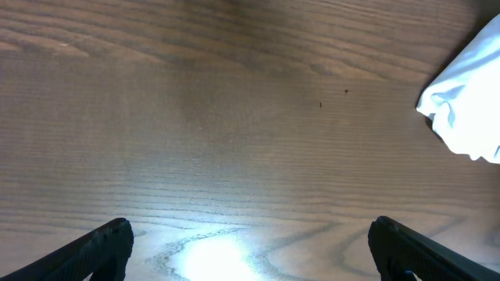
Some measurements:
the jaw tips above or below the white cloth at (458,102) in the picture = Below.
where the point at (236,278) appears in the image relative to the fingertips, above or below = Below.
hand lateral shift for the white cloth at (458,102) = Right 10.7 in.
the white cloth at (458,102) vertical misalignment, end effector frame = Down 1.1 in.
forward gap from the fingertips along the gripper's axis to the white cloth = 9.8 in.
